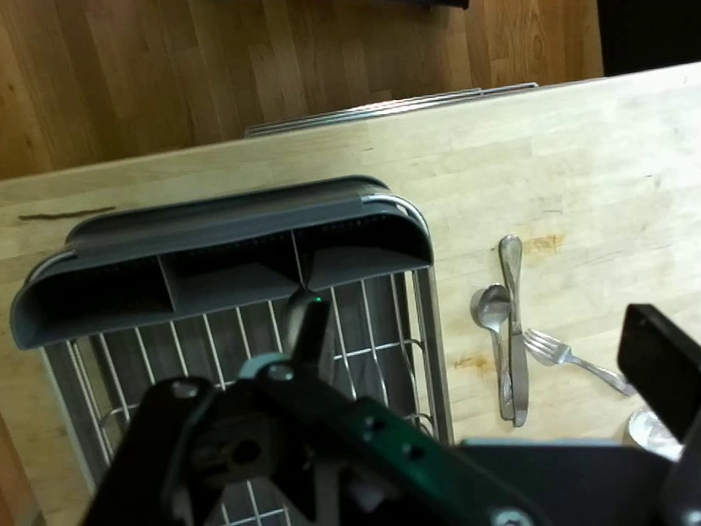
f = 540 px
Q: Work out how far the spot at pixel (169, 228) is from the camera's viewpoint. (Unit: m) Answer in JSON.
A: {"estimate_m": 0.405}
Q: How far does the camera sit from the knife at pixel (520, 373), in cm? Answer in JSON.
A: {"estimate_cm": 64.7}
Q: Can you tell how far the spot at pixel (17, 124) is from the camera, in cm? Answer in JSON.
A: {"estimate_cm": 126.7}
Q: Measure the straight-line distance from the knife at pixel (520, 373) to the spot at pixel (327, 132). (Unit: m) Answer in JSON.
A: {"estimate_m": 0.369}
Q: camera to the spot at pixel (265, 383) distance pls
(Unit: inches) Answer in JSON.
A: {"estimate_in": 4.4}
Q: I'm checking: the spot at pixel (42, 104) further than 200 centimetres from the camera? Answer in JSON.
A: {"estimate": false}
